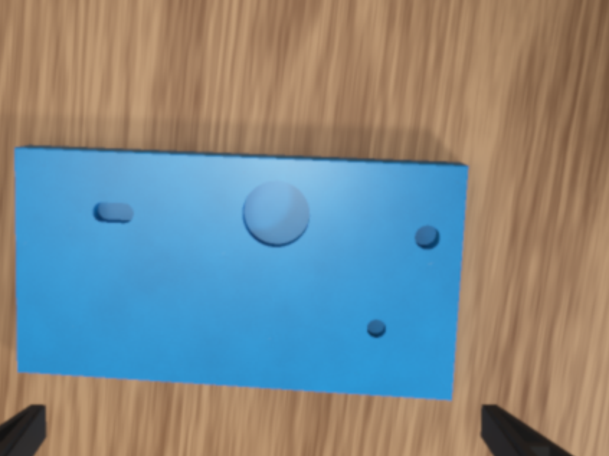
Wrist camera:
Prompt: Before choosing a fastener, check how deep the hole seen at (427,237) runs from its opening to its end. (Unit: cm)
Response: 1 centimeter

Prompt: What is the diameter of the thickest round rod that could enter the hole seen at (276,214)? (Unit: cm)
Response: 3 centimeters

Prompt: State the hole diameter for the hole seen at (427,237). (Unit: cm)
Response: 1 centimeter

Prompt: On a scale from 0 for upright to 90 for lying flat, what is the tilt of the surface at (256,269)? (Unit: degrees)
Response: 90 deg

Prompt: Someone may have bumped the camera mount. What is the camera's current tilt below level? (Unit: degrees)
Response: 79 deg

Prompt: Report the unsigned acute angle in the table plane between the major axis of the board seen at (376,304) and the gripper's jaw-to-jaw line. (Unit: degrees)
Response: 2 deg

